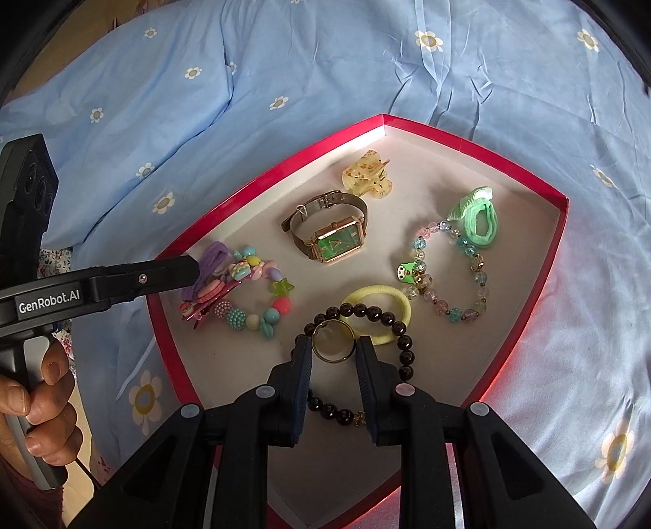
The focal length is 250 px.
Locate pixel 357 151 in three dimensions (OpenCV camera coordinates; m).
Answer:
(0.028, -0.132, 0.235)

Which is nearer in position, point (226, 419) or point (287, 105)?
point (226, 419)

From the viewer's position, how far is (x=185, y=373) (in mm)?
122

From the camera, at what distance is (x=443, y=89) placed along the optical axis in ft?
0.90

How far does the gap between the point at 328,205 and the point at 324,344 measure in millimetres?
111

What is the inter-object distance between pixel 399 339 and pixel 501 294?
0.07 meters

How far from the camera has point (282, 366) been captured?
9.6cm

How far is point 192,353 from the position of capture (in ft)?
0.46

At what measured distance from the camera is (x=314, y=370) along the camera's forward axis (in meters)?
0.12

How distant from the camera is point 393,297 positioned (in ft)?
0.46

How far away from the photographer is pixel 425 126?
0.20m

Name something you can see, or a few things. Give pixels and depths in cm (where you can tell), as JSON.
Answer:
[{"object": "red box", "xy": [525, 315], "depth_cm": 9.8}, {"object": "pastel bead bracelet", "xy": [447, 272]}, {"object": "dark bead bracelet", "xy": [400, 337]}, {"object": "green-faced watch", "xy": [337, 240], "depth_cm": 15.4}, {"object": "colourful bead bracelet", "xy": [251, 300]}, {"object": "gold ring", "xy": [334, 340]}]

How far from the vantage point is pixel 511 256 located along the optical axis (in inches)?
5.39

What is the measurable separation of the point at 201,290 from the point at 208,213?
0.07m

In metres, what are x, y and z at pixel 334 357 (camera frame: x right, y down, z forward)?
(0.002, 0.041, 0.126)

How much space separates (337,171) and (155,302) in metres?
0.19

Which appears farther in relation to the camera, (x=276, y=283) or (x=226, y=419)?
(x=276, y=283)

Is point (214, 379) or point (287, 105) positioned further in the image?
point (287, 105)
